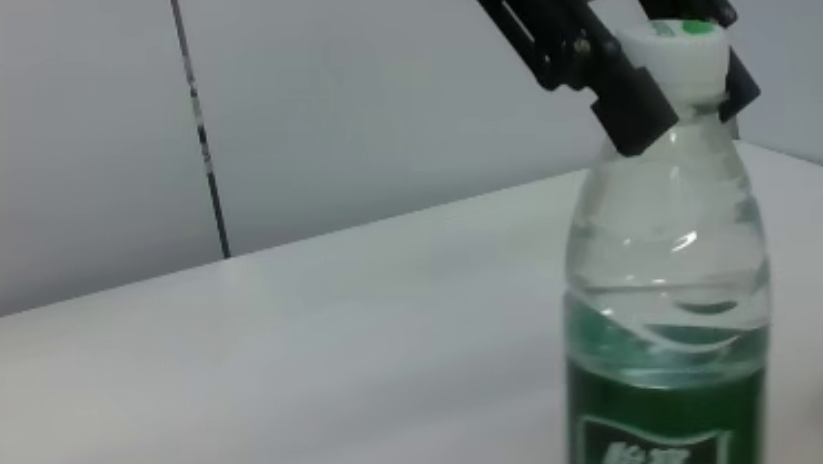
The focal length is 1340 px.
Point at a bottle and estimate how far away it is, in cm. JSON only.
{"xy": [668, 263], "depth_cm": 37.9}
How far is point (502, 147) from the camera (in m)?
0.914
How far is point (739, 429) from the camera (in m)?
0.384
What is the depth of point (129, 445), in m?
0.596
